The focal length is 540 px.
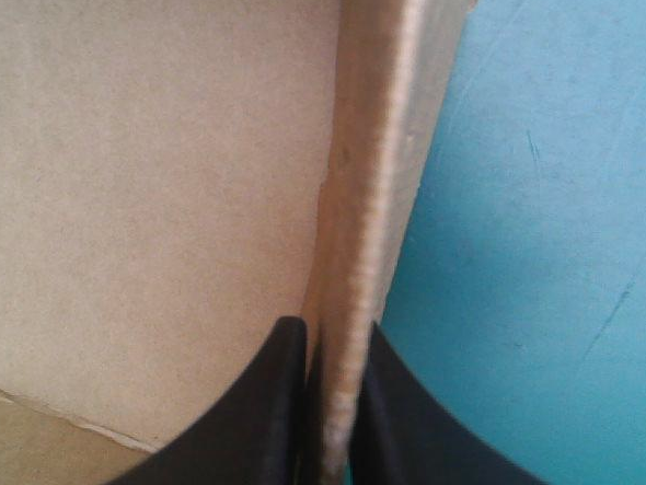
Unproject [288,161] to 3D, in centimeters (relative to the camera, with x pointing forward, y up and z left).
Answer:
(18.4, 2.8, 1.2)

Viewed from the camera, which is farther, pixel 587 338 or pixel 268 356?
pixel 587 338

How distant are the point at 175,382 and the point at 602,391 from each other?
150 mm

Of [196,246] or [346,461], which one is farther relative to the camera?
[196,246]

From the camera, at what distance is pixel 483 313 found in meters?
0.182

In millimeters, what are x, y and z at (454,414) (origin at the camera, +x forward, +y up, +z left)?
(191, -59, -45)

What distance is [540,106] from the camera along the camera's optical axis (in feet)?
0.552

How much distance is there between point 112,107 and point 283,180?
0.068 meters

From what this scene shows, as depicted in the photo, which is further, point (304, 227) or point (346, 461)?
point (304, 227)

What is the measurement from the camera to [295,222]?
187mm

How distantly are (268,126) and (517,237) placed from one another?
90 millimetres

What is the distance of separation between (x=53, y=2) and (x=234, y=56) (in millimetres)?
68

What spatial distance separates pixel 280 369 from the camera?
0.094 metres

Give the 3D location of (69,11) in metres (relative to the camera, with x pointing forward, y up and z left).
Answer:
(0.186, 0.081, 0.088)

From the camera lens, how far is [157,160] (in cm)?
19.3

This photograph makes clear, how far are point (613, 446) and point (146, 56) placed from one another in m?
0.204

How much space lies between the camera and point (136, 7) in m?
0.181

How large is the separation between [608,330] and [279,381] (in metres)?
0.131

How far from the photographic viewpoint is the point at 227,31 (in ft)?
0.587

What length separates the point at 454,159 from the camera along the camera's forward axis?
6.90 inches

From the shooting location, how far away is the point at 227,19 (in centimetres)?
17.8
